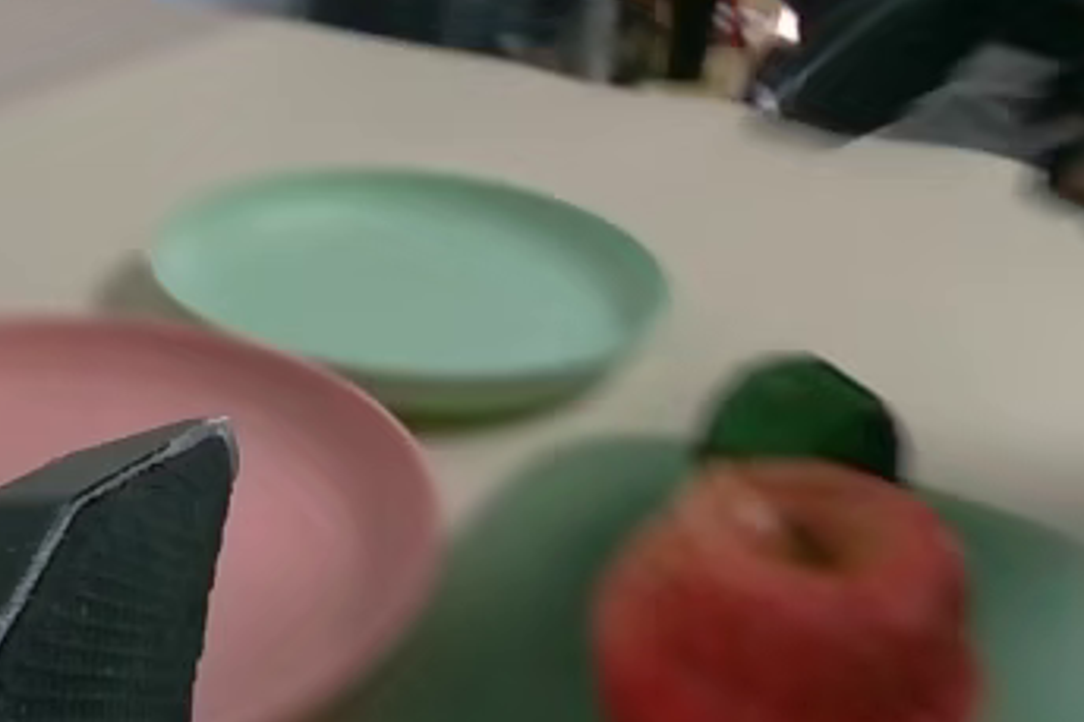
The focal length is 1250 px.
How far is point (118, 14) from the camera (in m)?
0.828
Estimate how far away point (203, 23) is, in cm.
83.8
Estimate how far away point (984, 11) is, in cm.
24.1
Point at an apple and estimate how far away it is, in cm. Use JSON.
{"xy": [789, 679], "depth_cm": 21.7}
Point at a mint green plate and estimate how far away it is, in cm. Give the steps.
Position in the image: (474, 301)
Edges: (154, 260), (651, 322)
Span in the image = sqrt((651 - 154)^2 + (322 - 260)^2) = 501 px
Physical span: about 17.9 cm
Depth = focal length * physical span / span in the image = 1250 * 17.9 / 501 = 44.7 cm
